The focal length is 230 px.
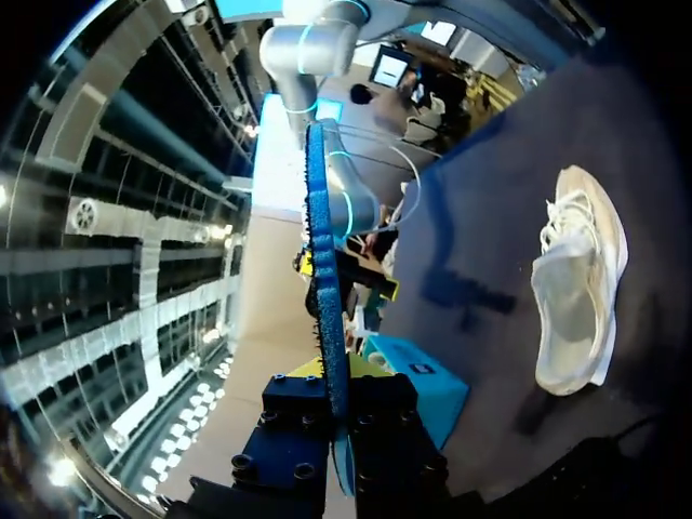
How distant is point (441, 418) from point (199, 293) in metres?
6.536

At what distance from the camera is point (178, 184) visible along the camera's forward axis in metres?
4.144

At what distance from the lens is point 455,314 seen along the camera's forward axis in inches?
19.39

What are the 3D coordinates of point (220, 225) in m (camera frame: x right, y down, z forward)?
(-3.691, -1.188, 6.071)

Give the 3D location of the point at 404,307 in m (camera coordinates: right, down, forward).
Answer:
(0.221, 0.153, 0.797)

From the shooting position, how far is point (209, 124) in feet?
13.994

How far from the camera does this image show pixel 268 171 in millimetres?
1793

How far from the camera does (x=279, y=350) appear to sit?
2.585 meters

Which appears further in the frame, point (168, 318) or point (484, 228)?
point (168, 318)

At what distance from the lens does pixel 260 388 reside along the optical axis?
6.782 ft

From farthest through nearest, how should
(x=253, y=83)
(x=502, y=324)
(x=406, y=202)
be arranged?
(x=253, y=83)
(x=406, y=202)
(x=502, y=324)

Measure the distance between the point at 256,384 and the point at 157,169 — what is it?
4.585 m

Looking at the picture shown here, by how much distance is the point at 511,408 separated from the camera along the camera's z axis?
24.1cm

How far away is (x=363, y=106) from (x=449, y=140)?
2.929 feet

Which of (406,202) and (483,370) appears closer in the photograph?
(483,370)

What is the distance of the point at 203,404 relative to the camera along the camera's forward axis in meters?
4.519

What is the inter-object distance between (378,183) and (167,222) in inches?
175.75
